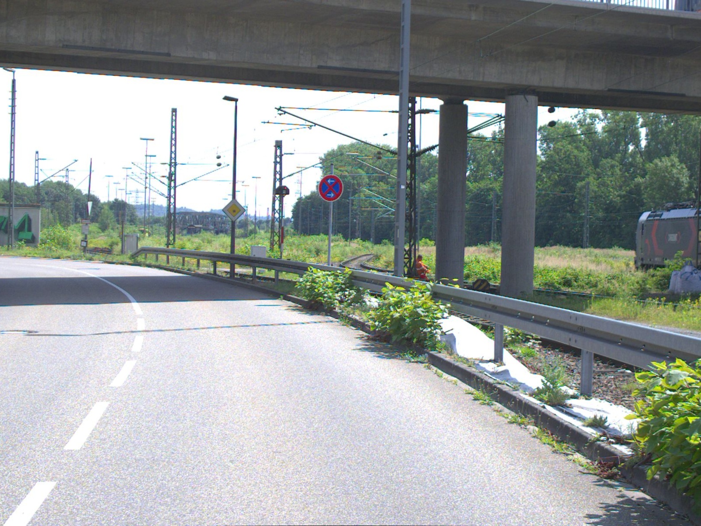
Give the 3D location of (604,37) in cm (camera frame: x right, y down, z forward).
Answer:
(745, -657, 4405)

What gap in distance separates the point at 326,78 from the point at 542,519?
41866 millimetres

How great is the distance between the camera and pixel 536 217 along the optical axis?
45688 mm

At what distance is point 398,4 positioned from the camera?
128 feet

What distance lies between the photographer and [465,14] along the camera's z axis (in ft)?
131

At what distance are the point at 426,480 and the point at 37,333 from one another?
46.8 ft

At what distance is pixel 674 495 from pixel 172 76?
41.1m

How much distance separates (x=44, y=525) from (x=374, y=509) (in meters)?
1.79

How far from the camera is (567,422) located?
11.4m

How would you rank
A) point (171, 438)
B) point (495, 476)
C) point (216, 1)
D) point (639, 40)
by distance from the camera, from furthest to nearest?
point (639, 40) → point (216, 1) → point (171, 438) → point (495, 476)

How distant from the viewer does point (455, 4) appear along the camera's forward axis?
130 ft

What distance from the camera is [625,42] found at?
4485 cm

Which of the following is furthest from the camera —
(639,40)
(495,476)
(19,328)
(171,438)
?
(639,40)

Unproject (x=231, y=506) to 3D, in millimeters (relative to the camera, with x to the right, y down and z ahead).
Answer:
(-661, 1349, 8358)

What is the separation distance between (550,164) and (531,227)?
2061mm

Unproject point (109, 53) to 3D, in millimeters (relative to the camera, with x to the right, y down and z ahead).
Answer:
(-6329, -5477, 39383)

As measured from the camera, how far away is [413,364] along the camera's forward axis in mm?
17300

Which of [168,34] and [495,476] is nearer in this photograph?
[495,476]

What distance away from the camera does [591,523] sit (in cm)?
792

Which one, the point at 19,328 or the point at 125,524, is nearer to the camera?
the point at 125,524

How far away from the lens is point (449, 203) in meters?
52.8

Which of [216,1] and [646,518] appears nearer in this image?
[646,518]

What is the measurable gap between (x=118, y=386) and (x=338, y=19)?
27278mm
